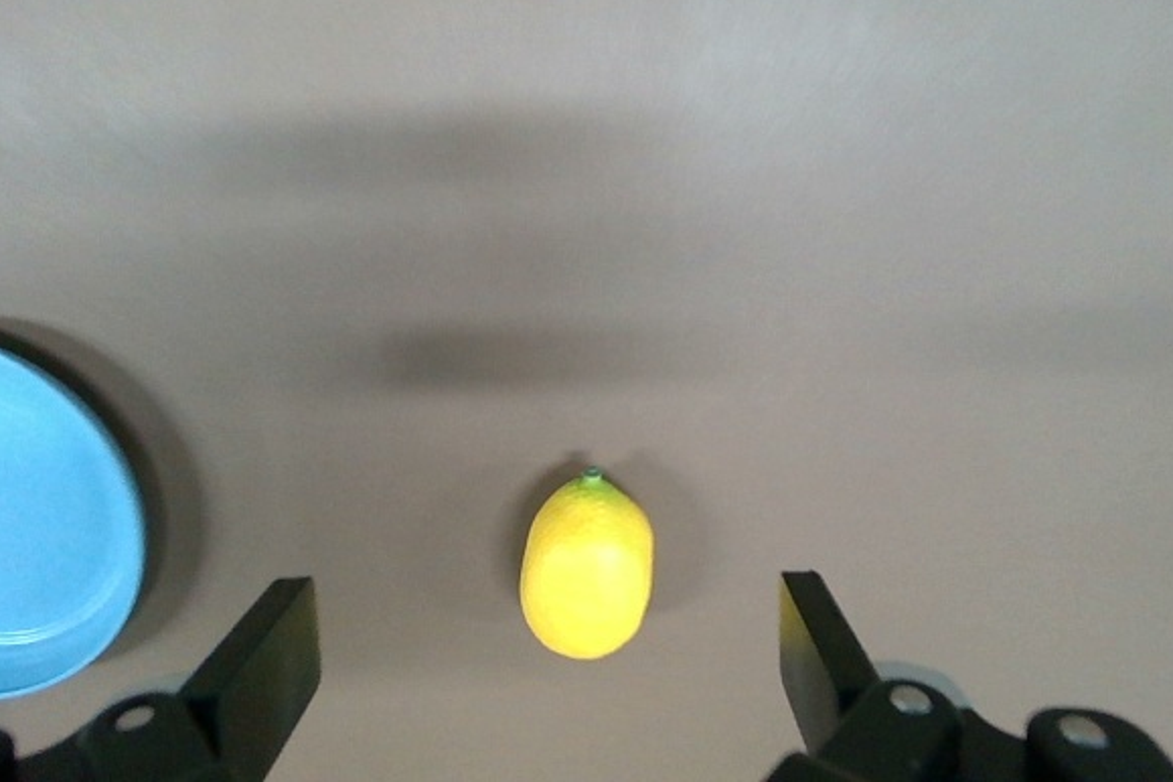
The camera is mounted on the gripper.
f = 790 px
- the lemon at (588, 568) width (real) (meters): 0.061
- farther from lens, the blue plate at (21, 517) or the lemon at (588, 568): blue plate
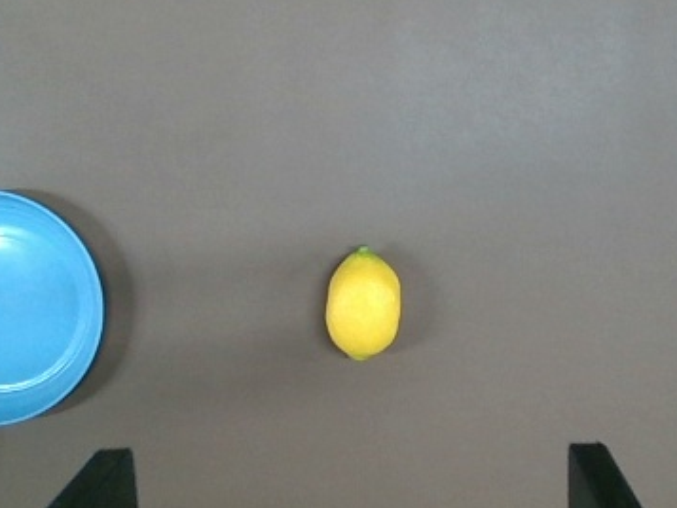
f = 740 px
- the yellow lemon at (363, 302) width (real) (meters): 0.058
